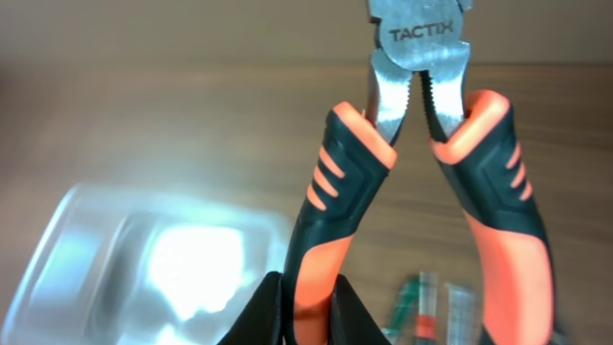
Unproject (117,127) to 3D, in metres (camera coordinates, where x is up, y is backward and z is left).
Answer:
(0.081, -0.586, 0.344)

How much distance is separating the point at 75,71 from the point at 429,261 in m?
0.767

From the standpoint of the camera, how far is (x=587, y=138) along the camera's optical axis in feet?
1.337

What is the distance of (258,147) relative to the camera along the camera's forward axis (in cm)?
50.6

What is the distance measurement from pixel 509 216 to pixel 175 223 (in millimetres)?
474

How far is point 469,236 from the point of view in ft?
1.288

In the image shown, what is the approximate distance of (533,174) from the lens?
405 mm

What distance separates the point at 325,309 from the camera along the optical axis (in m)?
0.083

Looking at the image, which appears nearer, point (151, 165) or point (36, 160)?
point (151, 165)

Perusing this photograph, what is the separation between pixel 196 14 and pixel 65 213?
0.390 meters

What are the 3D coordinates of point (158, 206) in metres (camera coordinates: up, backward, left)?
(-0.052, -0.502, 0.229)

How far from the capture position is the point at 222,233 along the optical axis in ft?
1.516

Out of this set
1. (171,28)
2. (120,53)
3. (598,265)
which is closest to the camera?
(598,265)

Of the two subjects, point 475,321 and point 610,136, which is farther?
point 610,136

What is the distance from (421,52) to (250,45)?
50.6cm

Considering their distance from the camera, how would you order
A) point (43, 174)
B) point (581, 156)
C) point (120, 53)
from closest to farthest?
point (581, 156) < point (43, 174) < point (120, 53)

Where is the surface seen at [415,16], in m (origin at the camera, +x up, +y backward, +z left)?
(0.040, -0.082, -0.028)

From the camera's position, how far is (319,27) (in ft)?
1.561

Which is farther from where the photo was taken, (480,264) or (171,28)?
(171,28)

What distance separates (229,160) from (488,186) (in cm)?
45.6

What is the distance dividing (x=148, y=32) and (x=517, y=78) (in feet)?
1.937

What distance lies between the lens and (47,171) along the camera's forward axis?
0.581 metres

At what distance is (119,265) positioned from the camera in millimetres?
476
